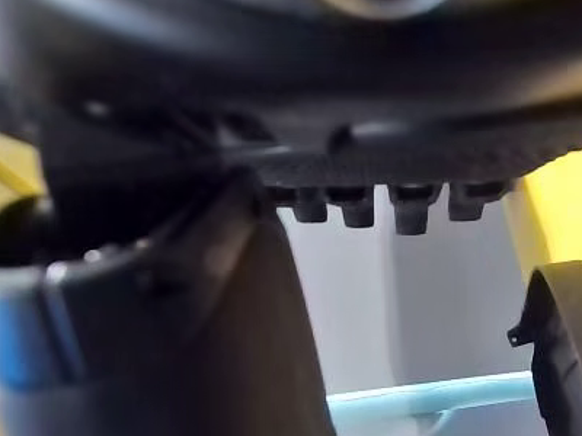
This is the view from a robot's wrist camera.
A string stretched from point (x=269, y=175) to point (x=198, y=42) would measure 1 in.
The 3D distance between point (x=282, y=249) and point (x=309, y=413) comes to 1 in.
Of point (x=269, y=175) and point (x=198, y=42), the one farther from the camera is point (x=269, y=175).
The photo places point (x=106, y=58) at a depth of 2 in.
